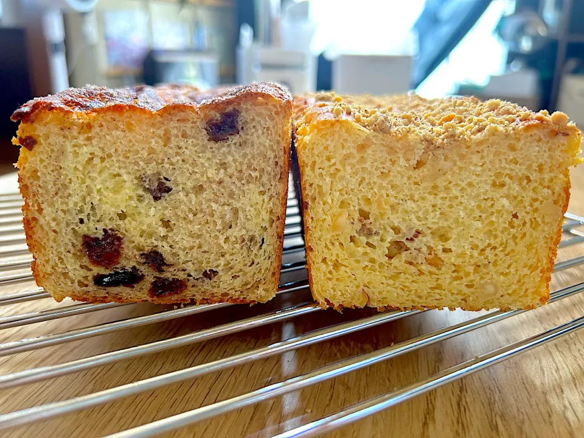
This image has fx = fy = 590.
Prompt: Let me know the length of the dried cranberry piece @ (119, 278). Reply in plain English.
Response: End to end, the dried cranberry piece @ (119, 278) spans about 16 mm.

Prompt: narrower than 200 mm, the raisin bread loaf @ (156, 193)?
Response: Yes.

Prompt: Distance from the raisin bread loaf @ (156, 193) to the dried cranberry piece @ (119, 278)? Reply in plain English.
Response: The actual distance between the dried cranberry piece @ (119, 278) and the raisin bread loaf @ (156, 193) is close to 32 mm.

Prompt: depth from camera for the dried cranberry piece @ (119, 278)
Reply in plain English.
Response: From the viewpoint of this photo, the dried cranberry piece @ (119, 278) is 190 mm away.

